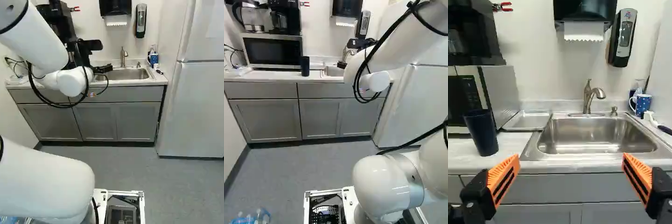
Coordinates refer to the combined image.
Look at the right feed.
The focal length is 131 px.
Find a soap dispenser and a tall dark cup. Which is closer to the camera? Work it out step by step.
Soap dispenser: pixel (623, 38), depth ≈ 74.8 cm
Tall dark cup: pixel (481, 132), depth ≈ 47.4 cm
Compare the depths: 47.4 < 74.8
Closer to the camera: tall dark cup
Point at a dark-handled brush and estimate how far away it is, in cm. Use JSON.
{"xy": [668, 131], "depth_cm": 65.9}
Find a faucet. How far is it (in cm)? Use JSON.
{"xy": [591, 98], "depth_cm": 83.6}
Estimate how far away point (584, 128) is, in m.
0.908
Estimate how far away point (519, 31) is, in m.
0.802
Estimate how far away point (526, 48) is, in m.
0.844
